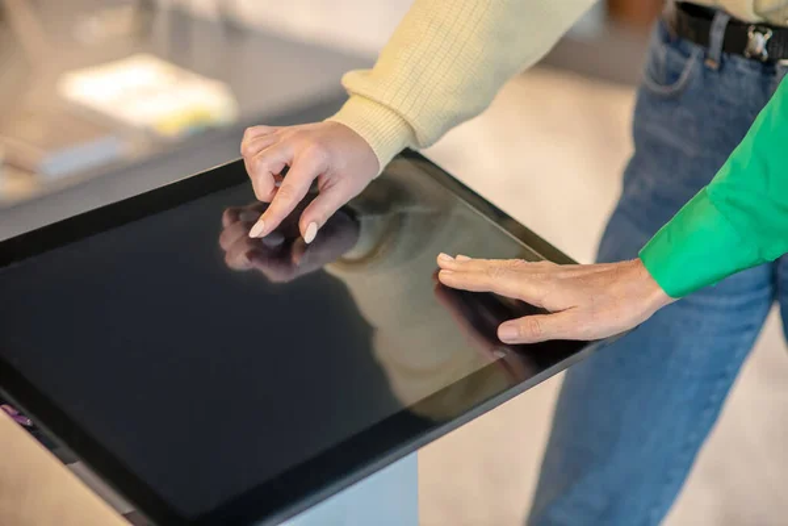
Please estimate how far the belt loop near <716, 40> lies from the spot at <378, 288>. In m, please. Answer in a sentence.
I get 0.45 meters.
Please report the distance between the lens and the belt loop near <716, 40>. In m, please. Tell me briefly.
Somewhere near 1.41 meters.
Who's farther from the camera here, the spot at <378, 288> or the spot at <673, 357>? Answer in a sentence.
The spot at <673, 357> sits farther back.
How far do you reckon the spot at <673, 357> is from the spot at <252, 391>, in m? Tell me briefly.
0.60 meters
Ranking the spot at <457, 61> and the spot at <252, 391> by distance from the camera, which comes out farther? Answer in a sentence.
It's the spot at <457, 61>.
